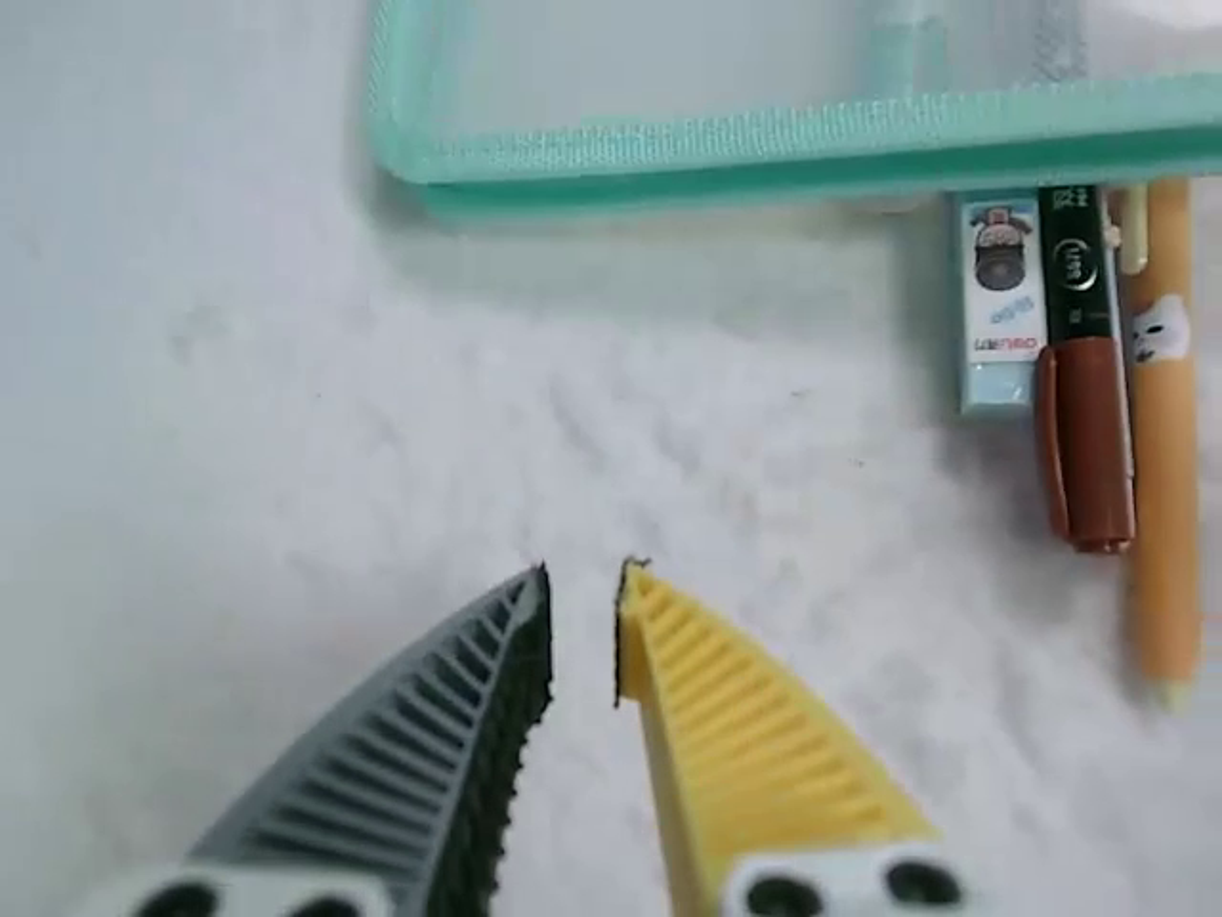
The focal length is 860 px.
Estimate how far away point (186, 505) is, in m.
0.22
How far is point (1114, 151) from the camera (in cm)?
16.8
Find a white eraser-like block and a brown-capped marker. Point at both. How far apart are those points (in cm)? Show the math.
White eraser-like block: at (997, 304), depth ≈ 17.7 cm
Brown-capped marker: at (1083, 419), depth ≈ 16.4 cm
Offset in the image plane ≈ 2.6 cm
Depth offset = 17.7 - 16.4 = 1.3 cm
Total distance = √(offset in the image plane² + depth offset²) = √(2.6² + 1.3²) = 2.9 cm
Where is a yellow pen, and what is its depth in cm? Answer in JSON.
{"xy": [1165, 476], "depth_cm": 17.2}
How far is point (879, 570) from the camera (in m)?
0.18
